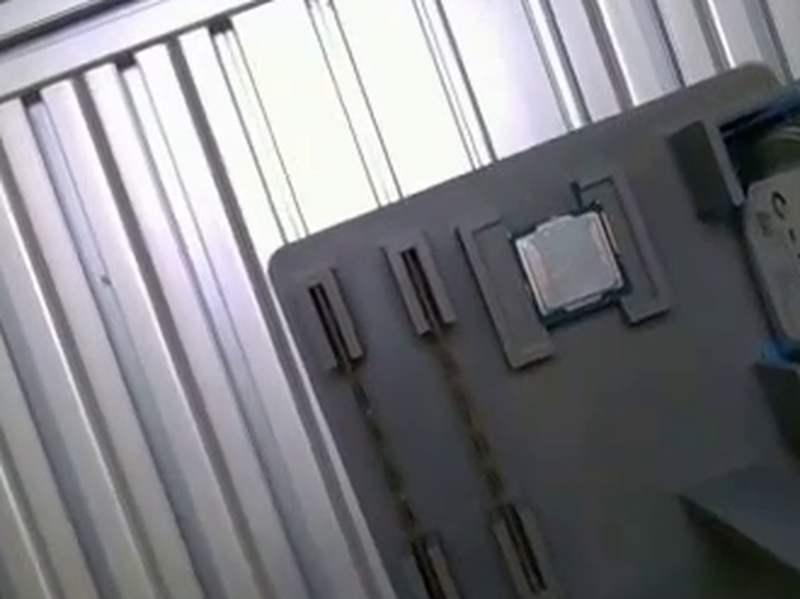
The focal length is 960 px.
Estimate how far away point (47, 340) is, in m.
0.377
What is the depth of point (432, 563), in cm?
35.8
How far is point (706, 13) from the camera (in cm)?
36.6
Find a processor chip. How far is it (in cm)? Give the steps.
Position in the image: (568, 255)
Edge pixels: (556, 220), (586, 310)
Apparent size = √((586 - 556)² + (310 - 220)²) = 95 px
Physical size ≈ 3.5 cm
Depth = focal length · physical size / apparent size = 960 · 3.5 / 95 = 35.4 cm
